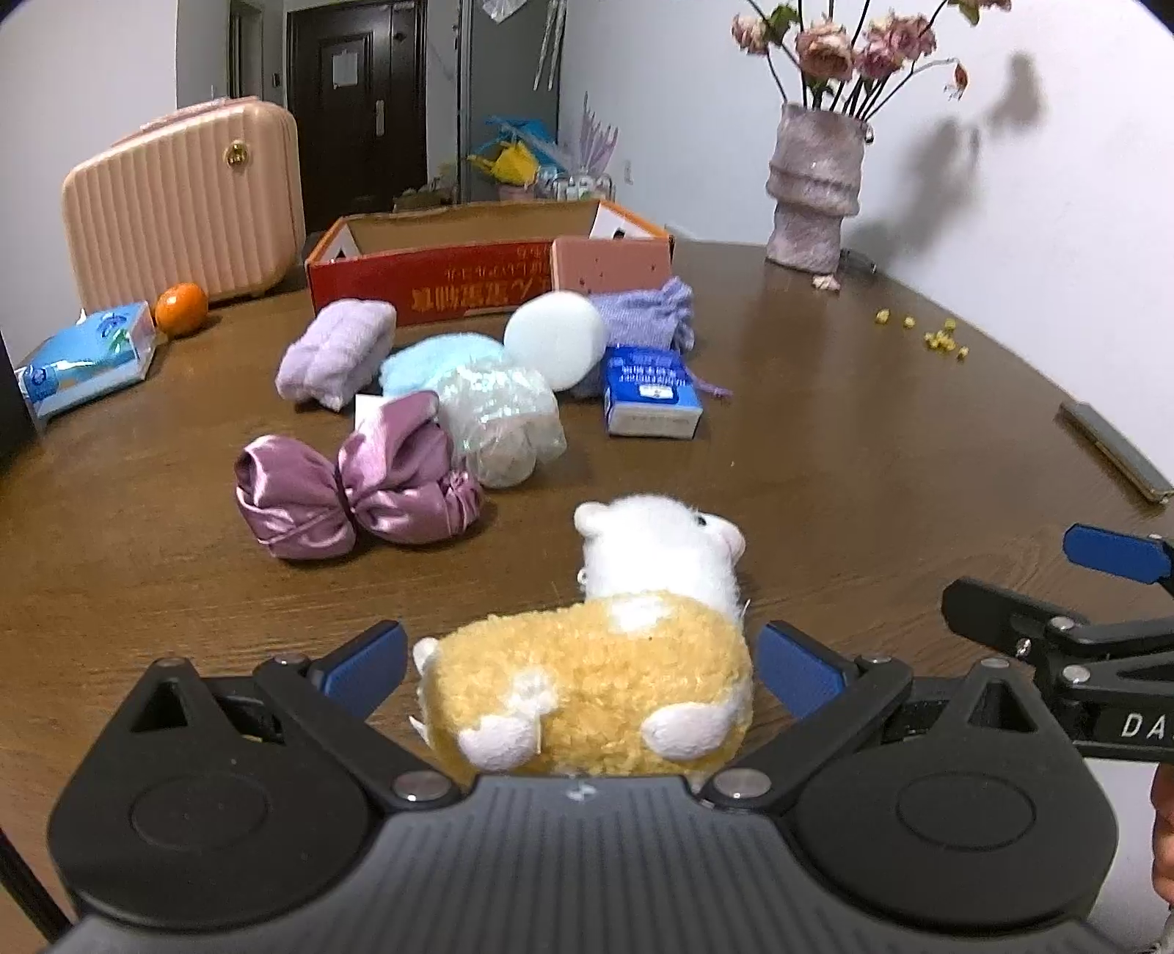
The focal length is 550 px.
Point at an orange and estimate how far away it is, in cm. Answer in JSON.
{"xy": [181, 310], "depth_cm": 43.3}
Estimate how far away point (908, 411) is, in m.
0.379
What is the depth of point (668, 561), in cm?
18.0
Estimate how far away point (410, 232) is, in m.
0.583
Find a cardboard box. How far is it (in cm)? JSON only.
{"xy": [478, 256], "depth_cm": 42.2}
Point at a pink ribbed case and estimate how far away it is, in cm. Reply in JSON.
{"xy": [197, 197], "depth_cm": 42.2}
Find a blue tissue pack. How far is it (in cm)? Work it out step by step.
Pixel: (650, 398)
Edges: (604, 390), (696, 394)
Size in pixels = √((696 - 604)² + (394 - 390)²) = 92 px
Physical size ≈ 5.5 cm
Depth = focal length · physical size / size in pixels = 550 · 5.5 / 92 = 32.9 cm
